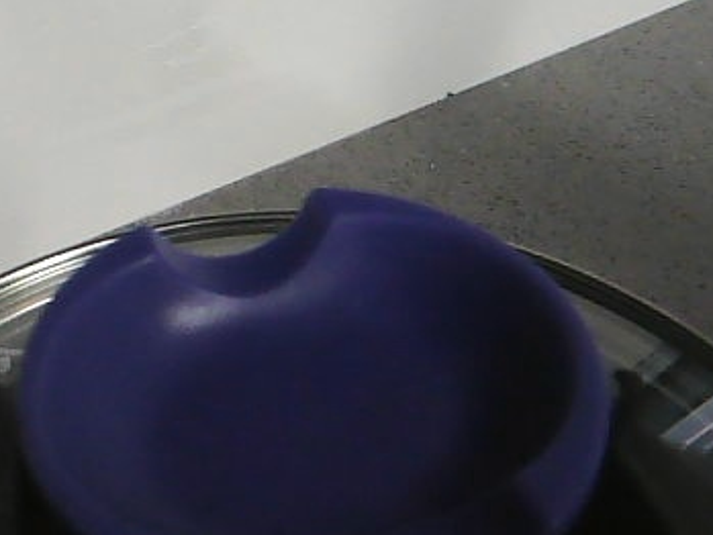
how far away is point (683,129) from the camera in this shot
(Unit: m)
0.495 m

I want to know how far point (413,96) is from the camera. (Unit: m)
0.498 m

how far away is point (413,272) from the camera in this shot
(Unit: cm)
11.3 cm

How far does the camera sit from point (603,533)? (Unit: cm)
10.7 cm

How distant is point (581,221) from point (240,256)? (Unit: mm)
347 mm

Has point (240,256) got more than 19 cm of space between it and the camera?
no

